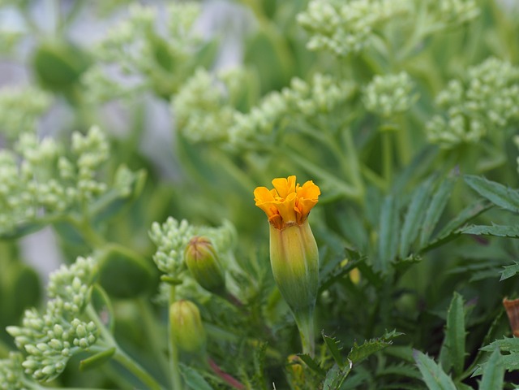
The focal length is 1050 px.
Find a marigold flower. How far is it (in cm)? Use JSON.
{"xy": [293, 248], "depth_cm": 26.4}
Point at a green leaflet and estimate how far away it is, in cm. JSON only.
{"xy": [454, 336], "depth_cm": 27.6}
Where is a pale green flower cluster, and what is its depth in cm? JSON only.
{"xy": [57, 322], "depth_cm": 29.5}
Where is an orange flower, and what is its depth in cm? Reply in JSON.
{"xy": [287, 201], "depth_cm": 25.7}
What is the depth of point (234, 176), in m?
0.44
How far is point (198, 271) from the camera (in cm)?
28.5
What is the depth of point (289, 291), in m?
0.27
